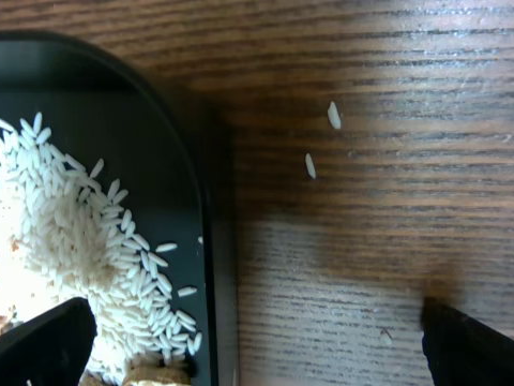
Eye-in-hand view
Must the jaws be moved left so they line up with the black tray at (77, 90)?
[A] No [B] Yes
Answer: B
Give the along-axis distance from the fingertip plane to the black tray at (77, 90).
[A] 0.011 meters [B] 0.029 meters [C] 0.049 meters [D] 0.018 meters
Answer: B
